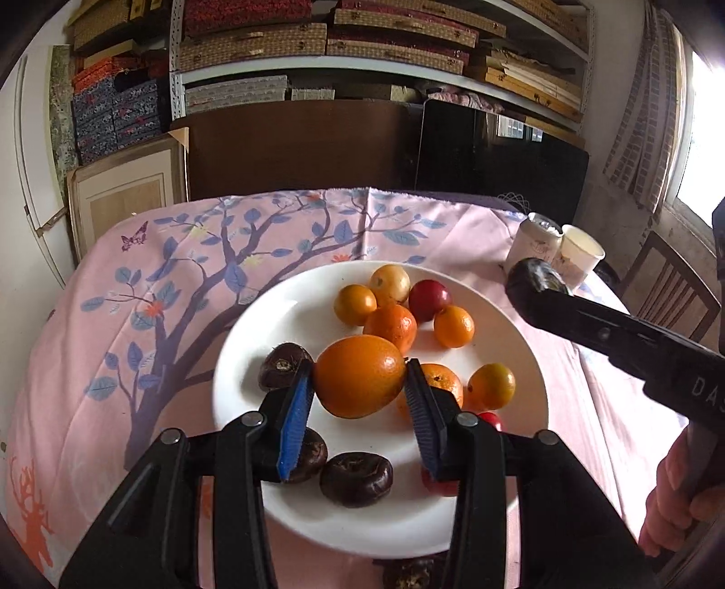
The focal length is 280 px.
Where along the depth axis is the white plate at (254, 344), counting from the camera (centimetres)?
The white plate at (254, 344) sits about 20.7 cm away.

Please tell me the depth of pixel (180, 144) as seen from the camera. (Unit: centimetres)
72.2 cm from the camera.

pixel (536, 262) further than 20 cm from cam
no

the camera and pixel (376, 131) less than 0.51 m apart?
no

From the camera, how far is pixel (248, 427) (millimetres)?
The depth is 71 mm.

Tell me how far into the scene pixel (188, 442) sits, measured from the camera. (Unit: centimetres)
Close to 6.6 cm.

